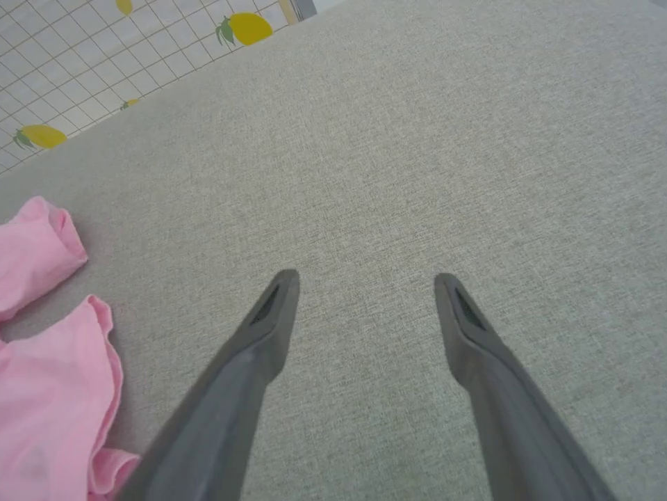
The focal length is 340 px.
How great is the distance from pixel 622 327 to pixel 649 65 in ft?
0.553

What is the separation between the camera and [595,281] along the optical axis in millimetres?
143

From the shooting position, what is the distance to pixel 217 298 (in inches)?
7.65

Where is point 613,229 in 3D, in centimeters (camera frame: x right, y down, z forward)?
(13.0, -1.0, 15.0)

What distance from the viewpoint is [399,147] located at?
0.208 meters

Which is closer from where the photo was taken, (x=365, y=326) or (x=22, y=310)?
(x=365, y=326)

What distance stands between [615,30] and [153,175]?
0.344 metres

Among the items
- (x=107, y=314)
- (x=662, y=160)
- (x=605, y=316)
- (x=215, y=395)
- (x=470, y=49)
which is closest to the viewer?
(x=215, y=395)

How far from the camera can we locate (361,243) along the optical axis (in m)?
0.183

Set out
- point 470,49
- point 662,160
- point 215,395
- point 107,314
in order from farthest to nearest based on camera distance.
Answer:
1. point 470,49
2. point 107,314
3. point 662,160
4. point 215,395

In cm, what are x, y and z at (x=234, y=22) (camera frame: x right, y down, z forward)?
(-21.5, -49.8, 75.2)

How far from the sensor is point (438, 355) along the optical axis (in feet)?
0.482

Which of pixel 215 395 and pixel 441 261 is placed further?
pixel 441 261

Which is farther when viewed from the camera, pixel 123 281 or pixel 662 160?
pixel 123 281

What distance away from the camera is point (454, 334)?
3.30 inches

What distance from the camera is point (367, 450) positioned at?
5.37 inches

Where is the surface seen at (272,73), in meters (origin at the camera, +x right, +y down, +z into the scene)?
(-0.053, -0.156, 0.303)

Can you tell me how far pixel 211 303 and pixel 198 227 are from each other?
5.8cm

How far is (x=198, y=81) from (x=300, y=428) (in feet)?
1.138

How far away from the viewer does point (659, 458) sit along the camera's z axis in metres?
0.111

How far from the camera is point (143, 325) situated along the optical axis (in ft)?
0.662

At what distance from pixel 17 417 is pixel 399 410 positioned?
0.204 m
